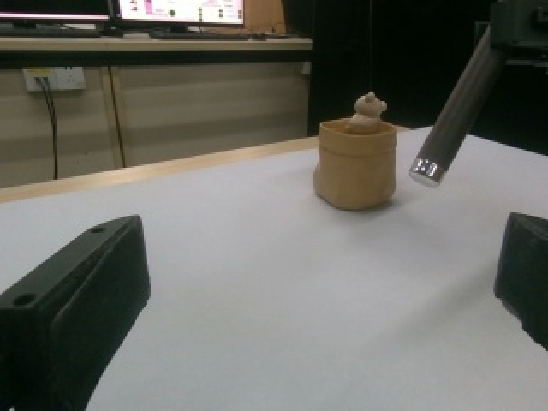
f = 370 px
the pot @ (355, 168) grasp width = 75 millimetres
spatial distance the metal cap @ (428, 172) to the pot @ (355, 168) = 145 millimetres
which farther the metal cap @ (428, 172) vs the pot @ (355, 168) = The pot
